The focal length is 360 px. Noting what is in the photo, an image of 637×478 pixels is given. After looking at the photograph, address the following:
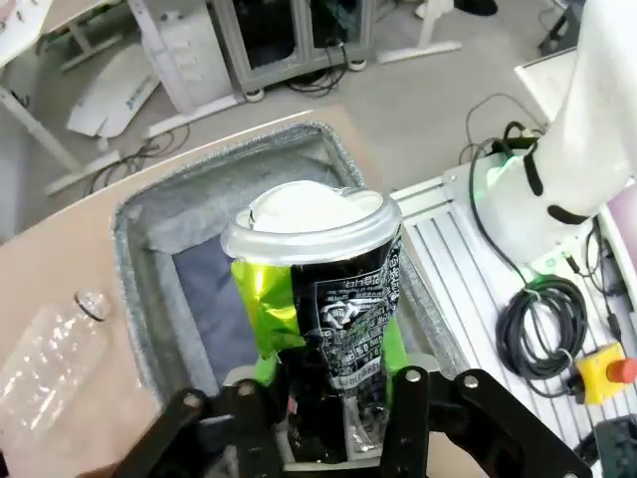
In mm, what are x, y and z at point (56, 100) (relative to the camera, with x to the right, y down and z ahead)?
(-1597, -875, 1649)

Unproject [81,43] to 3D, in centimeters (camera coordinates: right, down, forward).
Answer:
(-154.9, -130.6, 171.4)

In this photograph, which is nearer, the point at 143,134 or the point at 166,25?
the point at 166,25

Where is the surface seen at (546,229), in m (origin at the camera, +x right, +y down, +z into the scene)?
(0.282, -0.018, 0.386)

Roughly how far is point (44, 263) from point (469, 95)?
1.721 m

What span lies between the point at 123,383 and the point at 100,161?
1.501 m

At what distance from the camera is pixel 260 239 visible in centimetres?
10.2

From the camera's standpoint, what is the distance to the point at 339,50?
1445 millimetres

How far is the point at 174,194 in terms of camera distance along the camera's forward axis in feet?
1.053

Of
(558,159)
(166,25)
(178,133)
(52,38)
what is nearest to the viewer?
(558,159)

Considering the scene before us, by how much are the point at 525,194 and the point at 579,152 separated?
113mm

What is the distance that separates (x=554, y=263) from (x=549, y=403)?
21.2 cm

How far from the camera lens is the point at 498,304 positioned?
1.545 feet

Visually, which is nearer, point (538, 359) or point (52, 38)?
point (538, 359)

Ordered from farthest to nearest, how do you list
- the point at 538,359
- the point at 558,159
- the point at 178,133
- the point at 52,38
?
the point at 52,38 → the point at 178,133 → the point at 538,359 → the point at 558,159

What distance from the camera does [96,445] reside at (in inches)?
11.47

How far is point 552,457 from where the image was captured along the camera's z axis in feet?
0.210

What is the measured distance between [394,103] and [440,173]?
39.3 centimetres

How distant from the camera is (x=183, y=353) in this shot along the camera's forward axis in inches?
12.48

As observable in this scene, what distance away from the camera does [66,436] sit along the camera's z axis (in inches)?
11.49

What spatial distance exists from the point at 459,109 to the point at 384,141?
0.421 meters

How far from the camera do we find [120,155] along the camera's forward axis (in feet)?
4.750

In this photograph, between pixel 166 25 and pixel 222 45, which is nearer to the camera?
pixel 166 25
